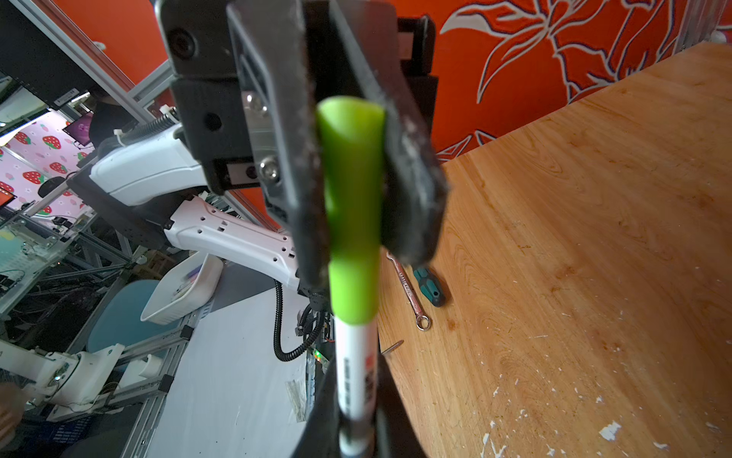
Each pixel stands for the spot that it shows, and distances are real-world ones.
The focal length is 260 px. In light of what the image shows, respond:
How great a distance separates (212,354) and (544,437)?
610mm

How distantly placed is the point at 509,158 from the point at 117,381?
3.592ft

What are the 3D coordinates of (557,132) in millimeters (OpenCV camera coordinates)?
(397, -165, 507)

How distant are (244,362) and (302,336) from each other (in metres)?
0.142

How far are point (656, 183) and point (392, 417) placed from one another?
527mm

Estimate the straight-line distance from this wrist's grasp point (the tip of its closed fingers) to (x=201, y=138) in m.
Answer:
0.104

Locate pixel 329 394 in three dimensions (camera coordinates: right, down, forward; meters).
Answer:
(-0.008, 0.046, 0.072)

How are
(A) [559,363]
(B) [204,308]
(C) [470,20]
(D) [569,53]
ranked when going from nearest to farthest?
(A) [559,363]
(C) [470,20]
(D) [569,53]
(B) [204,308]

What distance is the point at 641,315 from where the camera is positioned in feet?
0.957

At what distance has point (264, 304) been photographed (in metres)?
0.596

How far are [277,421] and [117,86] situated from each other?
24.89 inches

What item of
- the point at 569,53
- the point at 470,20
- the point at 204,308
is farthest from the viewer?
the point at 204,308

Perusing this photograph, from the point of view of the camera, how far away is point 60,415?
634mm

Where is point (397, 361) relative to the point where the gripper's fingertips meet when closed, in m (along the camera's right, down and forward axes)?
(0.060, 0.147, 0.290)

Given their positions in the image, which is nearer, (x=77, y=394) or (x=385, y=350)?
(x=385, y=350)

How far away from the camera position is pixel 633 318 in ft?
0.963

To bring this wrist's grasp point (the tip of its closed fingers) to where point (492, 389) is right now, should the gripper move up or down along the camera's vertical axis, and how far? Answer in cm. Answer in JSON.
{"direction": "down", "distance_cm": 14.2}

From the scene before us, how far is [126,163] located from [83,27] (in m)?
0.398

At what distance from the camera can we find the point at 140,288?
1035 millimetres

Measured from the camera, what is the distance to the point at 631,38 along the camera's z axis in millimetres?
514

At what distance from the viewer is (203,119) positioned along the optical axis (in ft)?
0.331

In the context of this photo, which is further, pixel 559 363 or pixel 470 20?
pixel 470 20

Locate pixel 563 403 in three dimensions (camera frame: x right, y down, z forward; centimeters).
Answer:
(22.4, 18.5, 27.8)

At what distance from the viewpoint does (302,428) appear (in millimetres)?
388

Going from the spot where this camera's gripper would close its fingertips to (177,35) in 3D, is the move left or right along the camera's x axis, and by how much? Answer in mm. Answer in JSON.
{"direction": "left", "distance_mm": 61}

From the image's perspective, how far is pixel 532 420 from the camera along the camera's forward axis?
0.921ft
